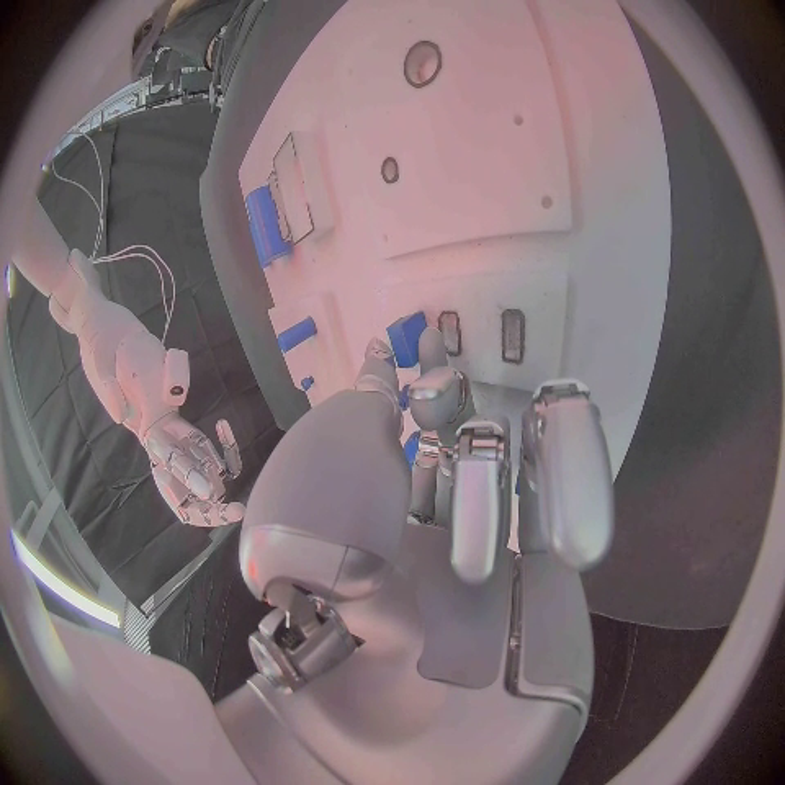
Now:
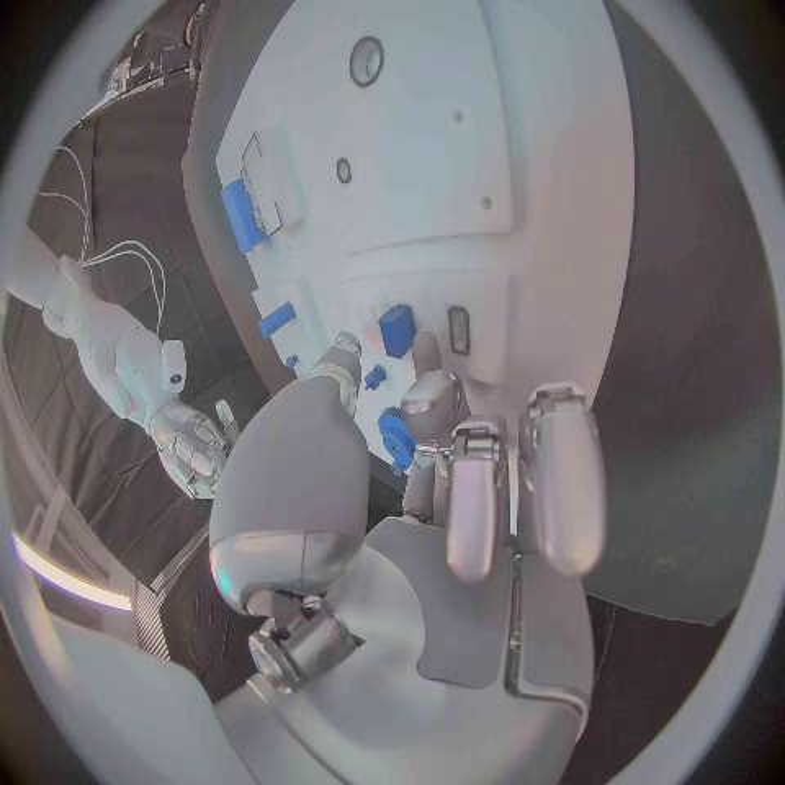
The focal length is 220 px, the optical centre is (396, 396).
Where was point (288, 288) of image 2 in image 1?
[311, 302]
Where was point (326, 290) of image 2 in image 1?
[355, 302]
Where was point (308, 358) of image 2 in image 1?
[326, 378]
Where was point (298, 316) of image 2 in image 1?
[319, 331]
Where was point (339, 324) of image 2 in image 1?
[371, 336]
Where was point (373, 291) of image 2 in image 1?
[414, 299]
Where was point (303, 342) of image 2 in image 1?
[322, 360]
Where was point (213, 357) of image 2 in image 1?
[220, 382]
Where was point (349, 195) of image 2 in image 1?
[394, 196]
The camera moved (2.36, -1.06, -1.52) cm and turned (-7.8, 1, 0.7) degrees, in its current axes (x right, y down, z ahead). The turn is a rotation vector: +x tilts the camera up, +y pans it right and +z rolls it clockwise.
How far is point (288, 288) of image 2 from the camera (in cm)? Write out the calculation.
Same point in image 1: (311, 302)
Lens distortion: too large to triangulate
Depth ~ 19.8 cm
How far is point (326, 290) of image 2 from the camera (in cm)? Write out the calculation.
Same point in image 1: (355, 302)
Lens distortion: too large to triangulate
Depth ~ 17.9 cm
